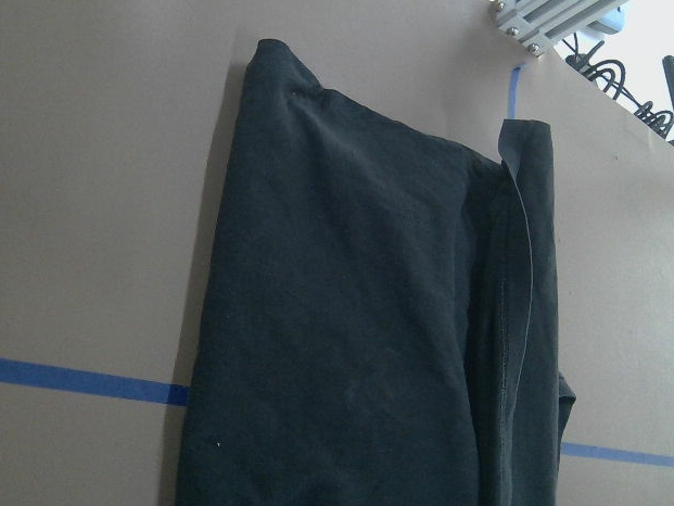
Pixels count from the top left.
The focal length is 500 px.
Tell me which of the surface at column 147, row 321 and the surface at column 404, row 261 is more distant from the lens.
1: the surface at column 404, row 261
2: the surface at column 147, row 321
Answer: 1: the surface at column 404, row 261
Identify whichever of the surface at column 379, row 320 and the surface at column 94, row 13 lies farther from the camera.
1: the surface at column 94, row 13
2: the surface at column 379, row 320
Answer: 2: the surface at column 379, row 320
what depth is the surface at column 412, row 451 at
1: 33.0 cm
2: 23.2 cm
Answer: 1: 33.0 cm
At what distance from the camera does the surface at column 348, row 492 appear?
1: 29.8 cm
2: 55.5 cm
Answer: 1: 29.8 cm
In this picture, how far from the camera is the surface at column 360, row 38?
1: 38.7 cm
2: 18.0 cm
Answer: 1: 38.7 cm
